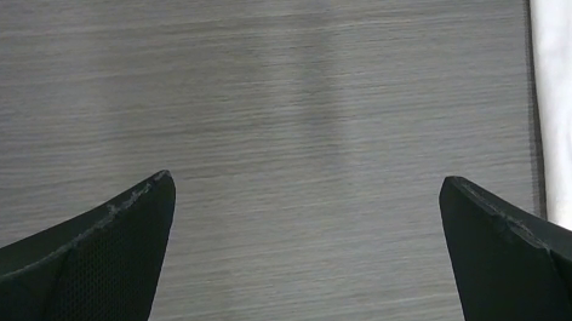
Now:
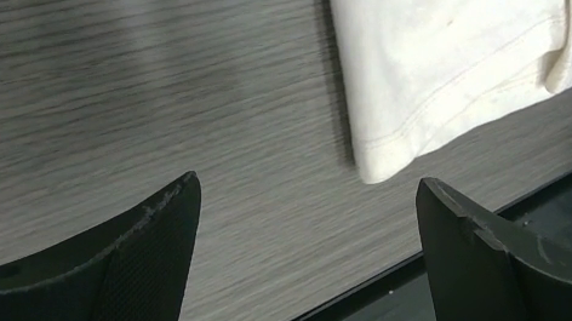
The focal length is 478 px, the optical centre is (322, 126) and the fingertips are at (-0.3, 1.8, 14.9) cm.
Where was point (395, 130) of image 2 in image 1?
out of view
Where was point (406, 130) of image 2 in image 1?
out of view
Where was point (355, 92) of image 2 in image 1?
[550, 168]
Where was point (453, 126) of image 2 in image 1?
out of view
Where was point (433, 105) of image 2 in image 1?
out of view
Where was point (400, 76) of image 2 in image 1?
out of view
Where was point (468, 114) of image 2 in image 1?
out of view
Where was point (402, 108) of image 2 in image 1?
out of view
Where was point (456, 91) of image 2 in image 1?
out of view
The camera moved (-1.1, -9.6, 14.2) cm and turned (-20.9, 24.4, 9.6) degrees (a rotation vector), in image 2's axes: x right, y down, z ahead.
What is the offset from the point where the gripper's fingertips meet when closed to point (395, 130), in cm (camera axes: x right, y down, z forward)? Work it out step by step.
Same point in image 1: out of view, so can't triangulate
Depth by eye ≈ 21.4 cm
Right of the camera = (x - centre x) · depth / focal length = (395 - 322) · 21.4 / 478 = 3.3 cm
Down from the camera = (y - centre y) · depth / focal length = (130 - 126) · 21.4 / 478 = 0.2 cm
Offset = (right, down, depth) - fingertips = (3.3, 0.2, 21.4) - (-0.3, 1.8, 14.9) = (3.6, -1.6, 6.5) cm
Between the fingers? no
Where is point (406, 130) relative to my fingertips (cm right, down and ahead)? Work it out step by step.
Same point in image 1: out of view, so can't triangulate
Depth by eye ≈ 21.9 cm
Right of the camera = (x - centre x) · depth / focal length = (406 - 322) · 21.9 / 478 = 3.8 cm
Down from the camera = (y - centre y) · depth / focal length = (130 - 126) · 21.9 / 478 = 0.2 cm
Offset = (right, down, depth) - fingertips = (3.8, 0.2, 21.9) - (-0.3, 1.8, 14.9) = (4.1, -1.6, 7.0) cm
Between the fingers? no
